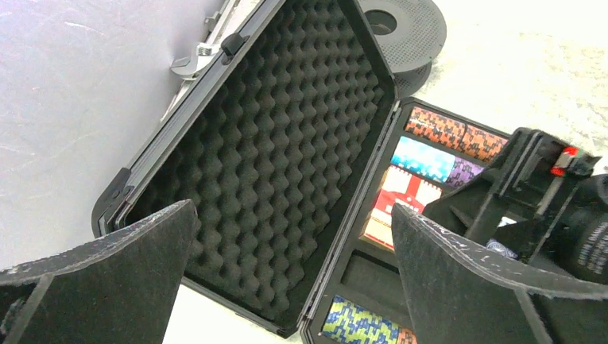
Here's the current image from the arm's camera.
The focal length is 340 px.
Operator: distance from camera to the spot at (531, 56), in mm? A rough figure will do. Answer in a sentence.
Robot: Its depth is about 566 millimetres.
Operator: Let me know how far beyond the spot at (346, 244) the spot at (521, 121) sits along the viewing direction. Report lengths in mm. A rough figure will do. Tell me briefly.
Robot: Just about 137 millimetres.
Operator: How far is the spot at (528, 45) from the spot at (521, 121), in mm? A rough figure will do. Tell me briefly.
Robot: About 165 millimetres, straight-line.
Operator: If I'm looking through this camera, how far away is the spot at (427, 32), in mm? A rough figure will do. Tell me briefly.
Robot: 492 millimetres, roughly.
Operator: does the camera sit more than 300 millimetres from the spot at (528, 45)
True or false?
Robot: True.
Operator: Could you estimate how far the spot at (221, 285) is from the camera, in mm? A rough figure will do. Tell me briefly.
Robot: Somewhere near 288 millimetres.
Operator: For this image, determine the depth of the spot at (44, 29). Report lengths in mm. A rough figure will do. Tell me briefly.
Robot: Approximately 312 millimetres.
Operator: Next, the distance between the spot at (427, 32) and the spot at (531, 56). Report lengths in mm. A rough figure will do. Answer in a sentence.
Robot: That's roughly 215 millimetres.
